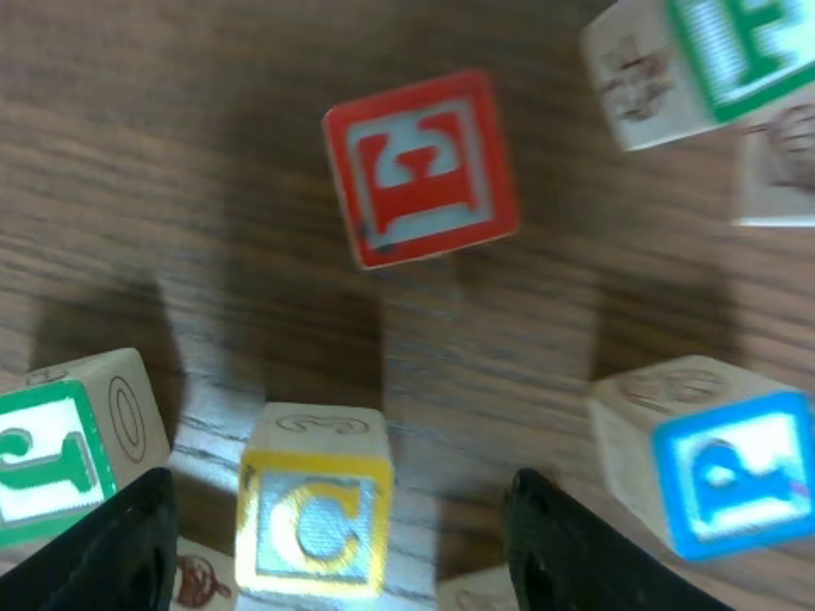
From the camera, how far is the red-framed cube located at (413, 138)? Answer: 3.9 inches
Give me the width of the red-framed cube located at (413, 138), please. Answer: 1.2 inches
